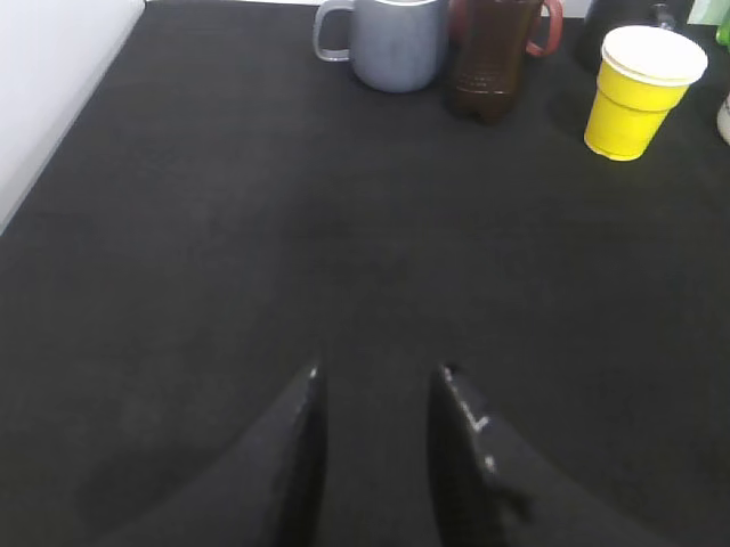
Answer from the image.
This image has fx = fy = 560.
how far apart point column 343, row 483 and point column 184, row 228
(in m) Roughly is fine.
=> 0.21 metres
how far away is point column 330, row 239 from point column 34, row 319
(in m) Roughly is fine.
=> 0.19 metres
Tell me the distance from the viewpoint to point column 184, row 228. (in m) Roughly is fine.
=> 0.39 metres
Say whether point column 700, row 104 is located less than 1 metre from the camera that shot this. (yes/no)
=> Yes
Range to point column 330, row 239? (in m) Roughly is fine.
=> 0.39 metres
Is it point column 34, row 319 or point column 651, row 124 that's farther from the camera?
=> Point column 651, row 124
Looking at this photo, what's the depth of point column 65, row 31? (in m) Roughly is fine.
=> 0.48 metres
